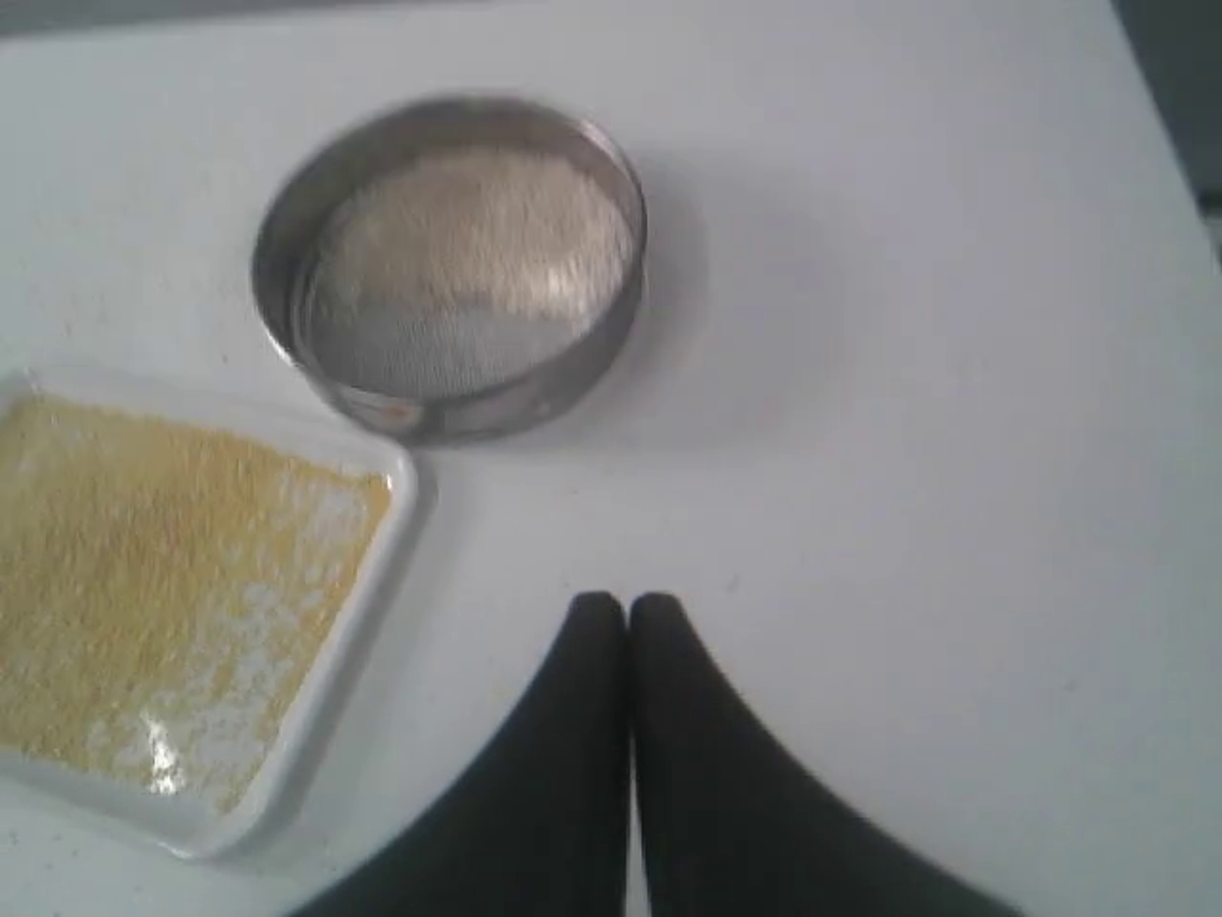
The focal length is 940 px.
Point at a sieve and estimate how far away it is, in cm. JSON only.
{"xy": [464, 363], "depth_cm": 50.5}
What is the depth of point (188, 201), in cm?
59.7
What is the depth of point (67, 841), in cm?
39.6
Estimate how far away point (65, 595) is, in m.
0.456
